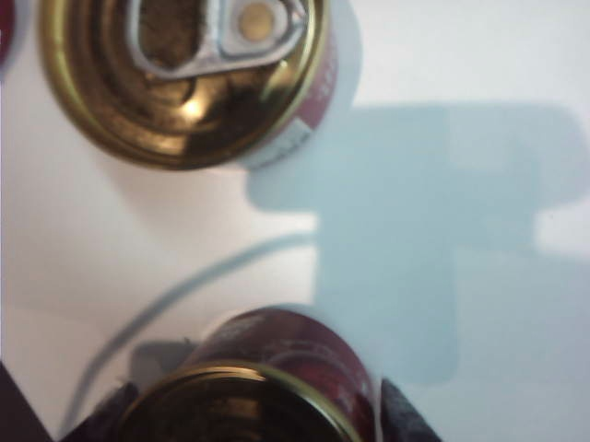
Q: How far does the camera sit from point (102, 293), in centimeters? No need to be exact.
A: about 12 cm
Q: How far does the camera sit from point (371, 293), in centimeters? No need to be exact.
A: about 11 cm
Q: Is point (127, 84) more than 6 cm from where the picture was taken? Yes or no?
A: yes
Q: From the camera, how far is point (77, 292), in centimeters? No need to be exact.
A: about 12 cm
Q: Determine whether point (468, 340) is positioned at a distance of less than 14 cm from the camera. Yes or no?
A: yes
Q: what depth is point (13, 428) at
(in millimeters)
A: about 129 mm
